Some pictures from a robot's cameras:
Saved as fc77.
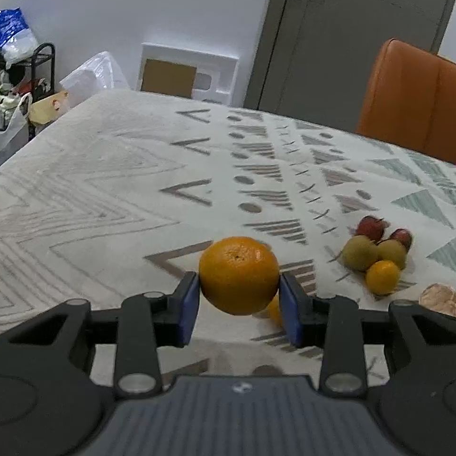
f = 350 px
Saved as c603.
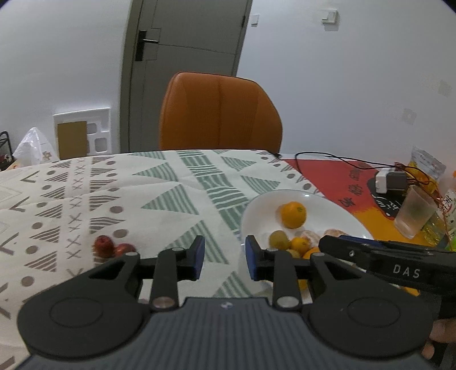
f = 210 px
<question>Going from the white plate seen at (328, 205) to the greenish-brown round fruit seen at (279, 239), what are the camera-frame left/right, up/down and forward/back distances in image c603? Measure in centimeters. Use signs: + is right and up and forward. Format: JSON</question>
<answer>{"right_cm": -10.0, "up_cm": -3.5, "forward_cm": -6.7}</answer>
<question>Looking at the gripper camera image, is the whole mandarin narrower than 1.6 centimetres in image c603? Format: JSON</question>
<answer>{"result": false}</answer>
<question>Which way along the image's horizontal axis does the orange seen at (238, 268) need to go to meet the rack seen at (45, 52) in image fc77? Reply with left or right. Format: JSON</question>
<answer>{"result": "left"}</answer>
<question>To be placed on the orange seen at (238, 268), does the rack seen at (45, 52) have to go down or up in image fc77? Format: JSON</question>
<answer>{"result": "down"}</answer>
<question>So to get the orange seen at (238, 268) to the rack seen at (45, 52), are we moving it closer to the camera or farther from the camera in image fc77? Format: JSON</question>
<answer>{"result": "farther"}</answer>
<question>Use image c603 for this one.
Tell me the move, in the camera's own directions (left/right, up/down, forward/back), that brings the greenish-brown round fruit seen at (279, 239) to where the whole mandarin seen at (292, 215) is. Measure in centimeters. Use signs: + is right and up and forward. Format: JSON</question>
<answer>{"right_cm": 2.8, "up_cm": 2.5, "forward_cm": 3.6}</answer>
